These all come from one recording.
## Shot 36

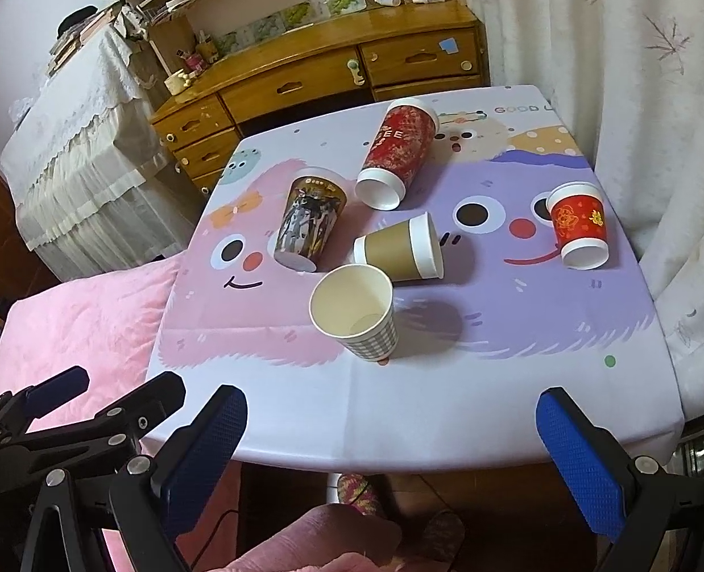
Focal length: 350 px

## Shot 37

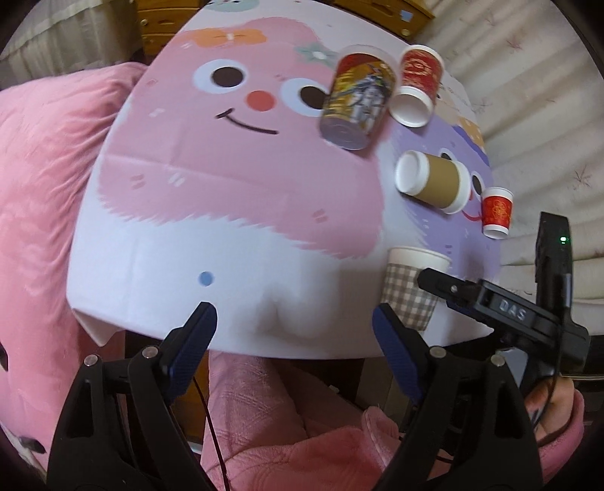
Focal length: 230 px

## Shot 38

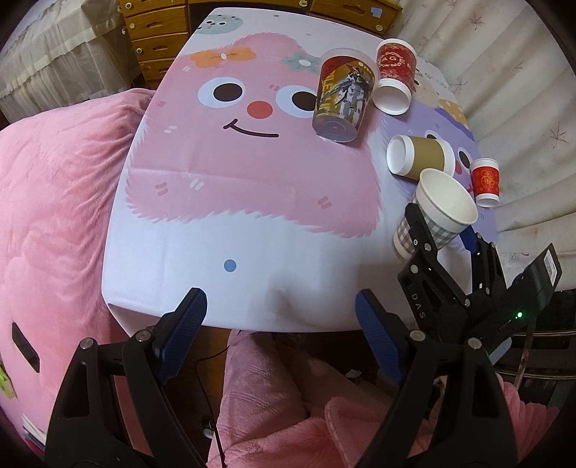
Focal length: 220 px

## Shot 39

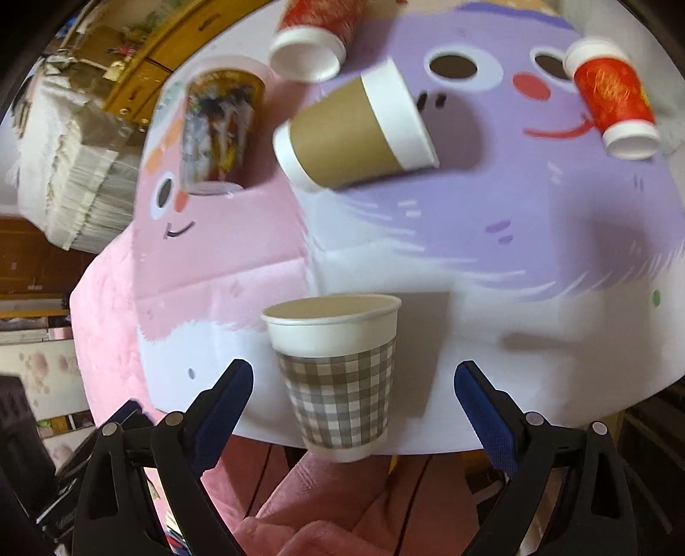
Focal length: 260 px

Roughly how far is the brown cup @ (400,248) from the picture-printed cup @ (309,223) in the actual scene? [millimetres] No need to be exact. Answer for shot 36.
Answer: 125
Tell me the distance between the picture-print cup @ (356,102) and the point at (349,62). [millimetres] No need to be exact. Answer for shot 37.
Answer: 66
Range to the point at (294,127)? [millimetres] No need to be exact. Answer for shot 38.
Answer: 270
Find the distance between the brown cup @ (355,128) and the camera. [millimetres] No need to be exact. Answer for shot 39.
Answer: 115
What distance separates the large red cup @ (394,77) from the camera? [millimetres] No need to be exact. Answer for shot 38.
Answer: 250
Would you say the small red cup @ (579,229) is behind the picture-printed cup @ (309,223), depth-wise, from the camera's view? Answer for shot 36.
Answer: No.
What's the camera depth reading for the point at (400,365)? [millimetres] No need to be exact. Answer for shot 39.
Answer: 168
